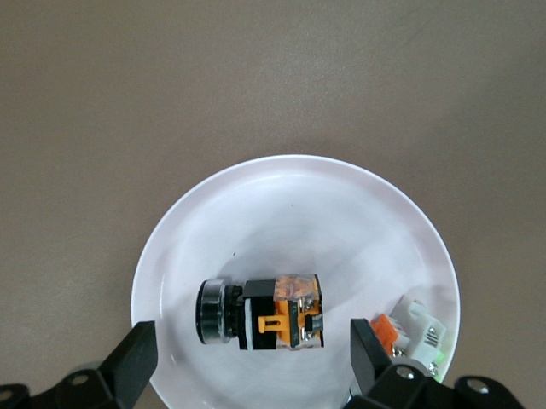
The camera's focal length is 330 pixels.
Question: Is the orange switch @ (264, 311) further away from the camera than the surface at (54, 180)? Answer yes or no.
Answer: No.

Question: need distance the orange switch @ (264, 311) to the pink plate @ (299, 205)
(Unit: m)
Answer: 0.063

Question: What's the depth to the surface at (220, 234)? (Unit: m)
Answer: 0.196

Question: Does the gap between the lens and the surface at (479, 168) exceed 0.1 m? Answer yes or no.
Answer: Yes.

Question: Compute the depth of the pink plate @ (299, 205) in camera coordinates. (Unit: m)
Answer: 0.193

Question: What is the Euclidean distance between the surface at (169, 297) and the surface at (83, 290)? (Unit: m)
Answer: 0.058

